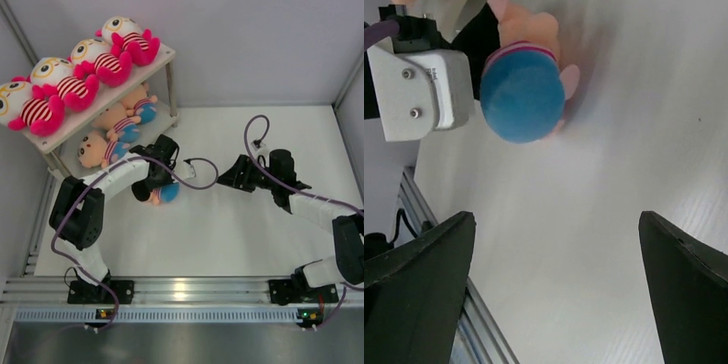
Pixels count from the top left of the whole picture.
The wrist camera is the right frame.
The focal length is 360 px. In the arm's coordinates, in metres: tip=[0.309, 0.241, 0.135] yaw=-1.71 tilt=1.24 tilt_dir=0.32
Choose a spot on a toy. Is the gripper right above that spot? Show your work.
Toy: pixel (522, 93)
Spot straight below the gripper: (710, 218)
Offset right in the picture: about -0.110 m
Offset up in the picture: about 0.097 m
Picture right, in the arm's axes = (cos(yaw), sin(yaw)) = (cos(-1.71), sin(-1.71)) = (-0.139, -0.990)
Picture up, in the arm's axes = (-sin(yaw), cos(yaw)) = (0.990, -0.139)
Move = offset right * picture right + offset up * picture up = -0.110 * (-0.139, -0.990) + 0.097 * (0.990, -0.139) = (0.111, 0.095) m
New position = tip + move = (0.309, 0.241) + (0.111, 0.095) = (0.420, 0.336) m
Length of the move = sqrt(0.111^2 + 0.095^2) = 0.146 m
Lined up (within 0.02 m)? 0.146 >= 0.02, so no
